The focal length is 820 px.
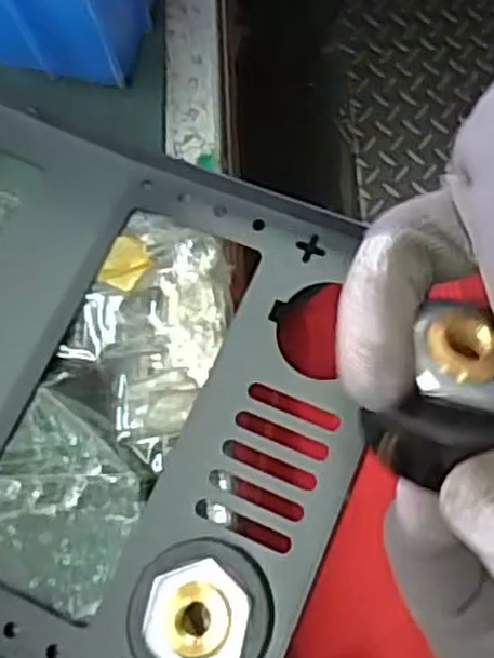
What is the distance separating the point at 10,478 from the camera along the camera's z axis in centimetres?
26.3

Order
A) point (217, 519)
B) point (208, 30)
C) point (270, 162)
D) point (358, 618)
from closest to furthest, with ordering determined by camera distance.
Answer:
point (217, 519) → point (208, 30) → point (358, 618) → point (270, 162)

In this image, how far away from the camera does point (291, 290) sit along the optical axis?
0.258 m

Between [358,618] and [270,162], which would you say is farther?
[270,162]

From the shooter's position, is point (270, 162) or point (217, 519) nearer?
point (217, 519)

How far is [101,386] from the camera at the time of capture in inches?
10.65

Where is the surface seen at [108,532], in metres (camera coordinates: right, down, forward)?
(-0.040, 0.059, 0.257)

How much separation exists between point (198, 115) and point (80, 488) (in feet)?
0.434

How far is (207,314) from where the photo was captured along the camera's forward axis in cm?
27.3

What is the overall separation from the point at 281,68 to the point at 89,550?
1031mm

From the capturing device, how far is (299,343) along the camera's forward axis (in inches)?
9.99

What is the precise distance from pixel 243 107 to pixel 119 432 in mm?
1042

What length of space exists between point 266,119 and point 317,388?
105.3 cm

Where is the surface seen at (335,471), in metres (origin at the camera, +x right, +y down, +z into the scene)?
(0.026, 0.040, 0.241)

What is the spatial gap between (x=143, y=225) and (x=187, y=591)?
11.7cm

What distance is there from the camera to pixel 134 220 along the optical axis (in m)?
0.278

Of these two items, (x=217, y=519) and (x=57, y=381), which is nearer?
(x=217, y=519)

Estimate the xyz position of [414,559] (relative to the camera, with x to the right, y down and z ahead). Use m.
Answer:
(0.041, 0.054, 0.201)

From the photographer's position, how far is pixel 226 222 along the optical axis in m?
0.269

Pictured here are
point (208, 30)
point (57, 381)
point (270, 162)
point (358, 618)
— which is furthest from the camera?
point (270, 162)

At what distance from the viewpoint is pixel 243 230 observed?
26.7cm

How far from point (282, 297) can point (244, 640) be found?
96mm

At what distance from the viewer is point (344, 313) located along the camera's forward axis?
0.168 meters
